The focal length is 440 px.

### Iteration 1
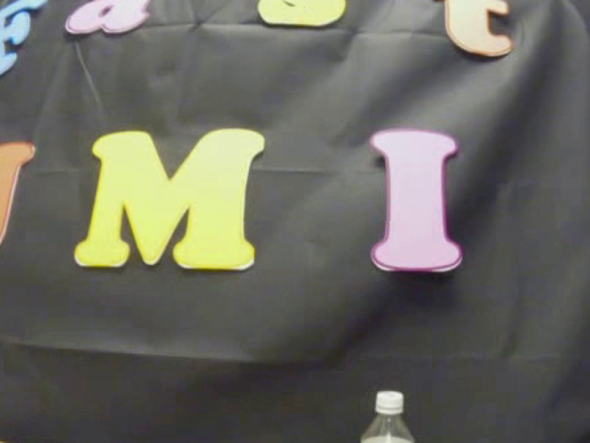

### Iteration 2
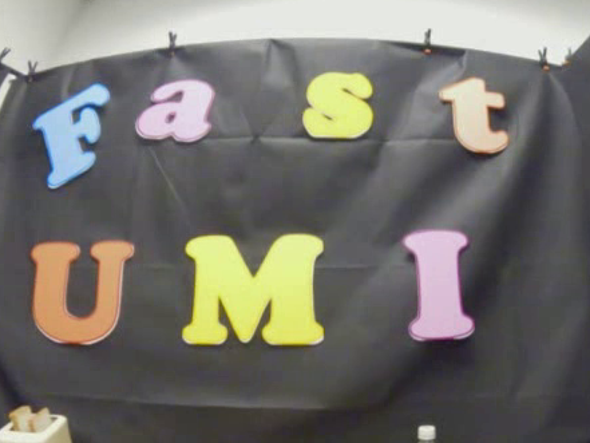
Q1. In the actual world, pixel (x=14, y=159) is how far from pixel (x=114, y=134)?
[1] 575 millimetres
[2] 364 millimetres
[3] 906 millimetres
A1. 2

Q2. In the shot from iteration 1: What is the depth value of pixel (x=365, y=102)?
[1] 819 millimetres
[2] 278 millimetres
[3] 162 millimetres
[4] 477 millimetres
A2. 1

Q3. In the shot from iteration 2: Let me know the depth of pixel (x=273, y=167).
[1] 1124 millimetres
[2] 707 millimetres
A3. 1

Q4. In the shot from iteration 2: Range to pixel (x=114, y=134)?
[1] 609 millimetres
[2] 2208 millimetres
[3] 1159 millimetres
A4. 3

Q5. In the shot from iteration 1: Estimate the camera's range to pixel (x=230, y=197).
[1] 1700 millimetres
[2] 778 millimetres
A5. 2

